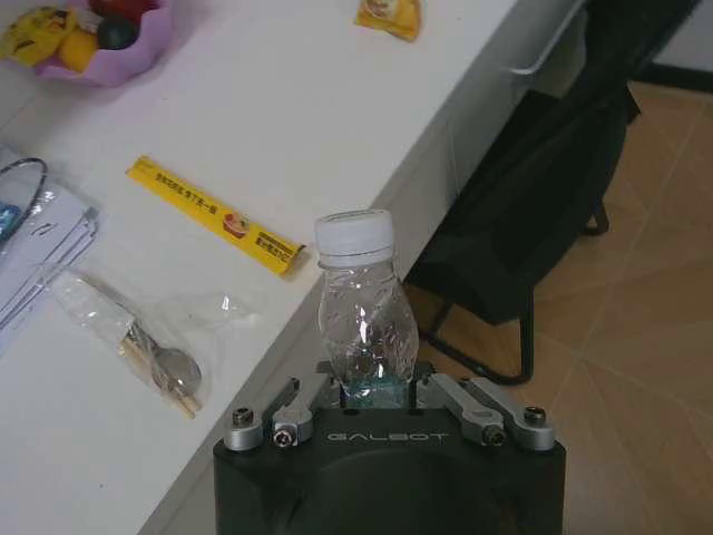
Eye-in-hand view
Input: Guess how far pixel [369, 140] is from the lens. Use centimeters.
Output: about 40.6 centimeters
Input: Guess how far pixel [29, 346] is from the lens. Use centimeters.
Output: about 39.9 centimeters
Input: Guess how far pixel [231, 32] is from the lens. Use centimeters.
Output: about 52.1 centimeters
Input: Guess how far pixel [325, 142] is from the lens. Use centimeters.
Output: about 41.6 centimeters
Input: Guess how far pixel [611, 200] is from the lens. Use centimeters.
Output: about 116.2 centimeters
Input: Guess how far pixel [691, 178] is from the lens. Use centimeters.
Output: about 113.7 centimeters
